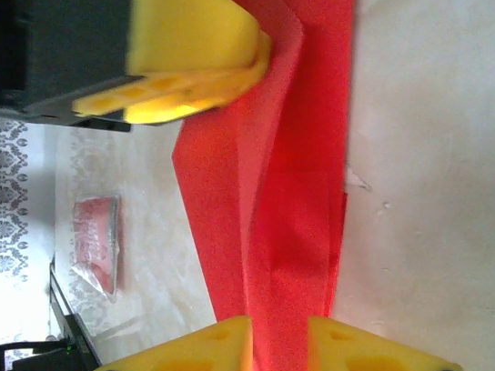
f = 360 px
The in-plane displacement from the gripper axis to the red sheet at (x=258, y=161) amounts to 7 millimetres to the left and 29 millimetres up.
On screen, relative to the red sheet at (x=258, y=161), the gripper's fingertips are lower.
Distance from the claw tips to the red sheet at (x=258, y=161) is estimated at 61 millimetres.
